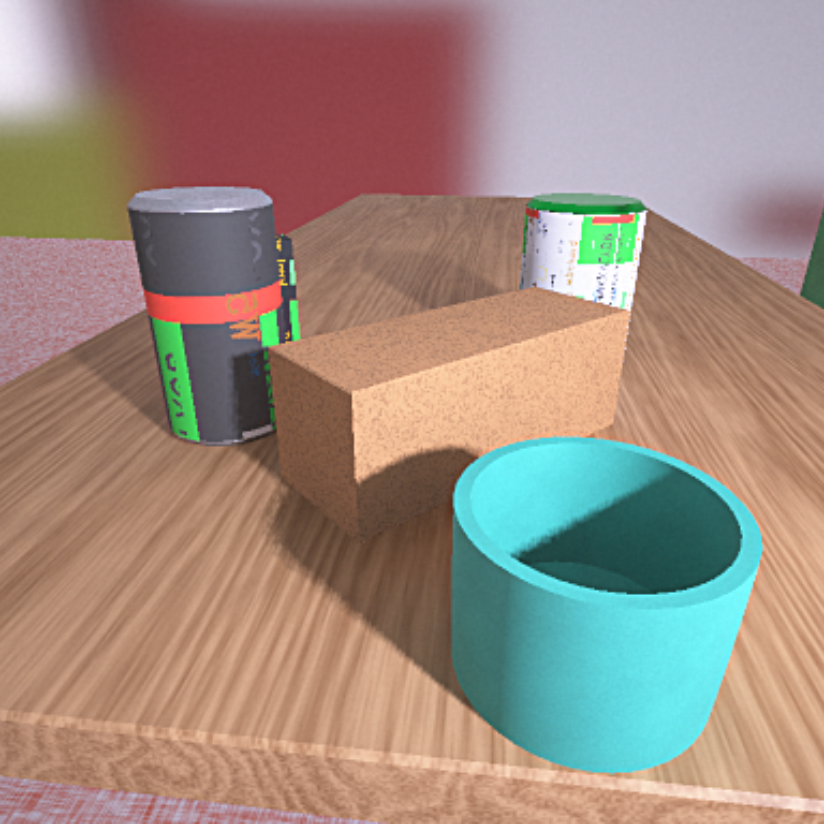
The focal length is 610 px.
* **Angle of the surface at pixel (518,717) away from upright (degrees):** 2°
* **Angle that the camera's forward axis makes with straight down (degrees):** 65°
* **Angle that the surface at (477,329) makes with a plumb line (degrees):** 90°
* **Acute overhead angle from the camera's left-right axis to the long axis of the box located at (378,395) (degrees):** 39°
